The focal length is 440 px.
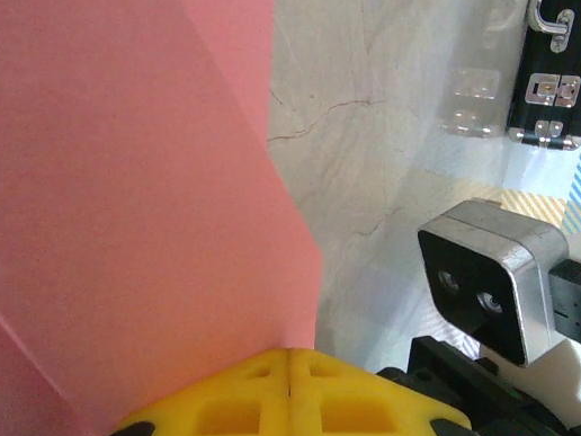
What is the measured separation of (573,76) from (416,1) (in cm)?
32.0

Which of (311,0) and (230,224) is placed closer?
(230,224)

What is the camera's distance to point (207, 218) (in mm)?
71

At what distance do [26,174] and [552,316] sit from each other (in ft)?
0.453

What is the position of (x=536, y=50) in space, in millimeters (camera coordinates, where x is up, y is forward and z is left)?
(153, 398, -224)

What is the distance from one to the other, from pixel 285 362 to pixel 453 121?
0.200 meters

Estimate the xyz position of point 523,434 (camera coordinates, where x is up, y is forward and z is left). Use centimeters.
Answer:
(-6.6, 13.6, -7.1)

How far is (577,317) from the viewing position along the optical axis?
0.404ft

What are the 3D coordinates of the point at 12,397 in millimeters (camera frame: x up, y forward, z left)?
(-25, 60, 38)

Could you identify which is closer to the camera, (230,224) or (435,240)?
(230,224)

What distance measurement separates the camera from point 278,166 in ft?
0.340

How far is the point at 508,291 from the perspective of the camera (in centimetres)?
12.6

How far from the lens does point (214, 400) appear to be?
7.1 centimetres

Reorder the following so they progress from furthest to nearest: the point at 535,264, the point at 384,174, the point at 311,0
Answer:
the point at 384,174 > the point at 535,264 > the point at 311,0

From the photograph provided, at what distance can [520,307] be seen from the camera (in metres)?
0.125

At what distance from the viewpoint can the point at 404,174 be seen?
0.190 meters

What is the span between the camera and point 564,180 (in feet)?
1.895

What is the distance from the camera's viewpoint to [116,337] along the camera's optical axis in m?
0.061

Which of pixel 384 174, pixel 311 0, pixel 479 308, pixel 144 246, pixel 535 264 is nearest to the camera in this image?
pixel 144 246

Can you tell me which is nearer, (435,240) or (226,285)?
(226,285)

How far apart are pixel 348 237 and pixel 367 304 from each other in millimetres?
50

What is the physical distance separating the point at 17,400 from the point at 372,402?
0.052 m
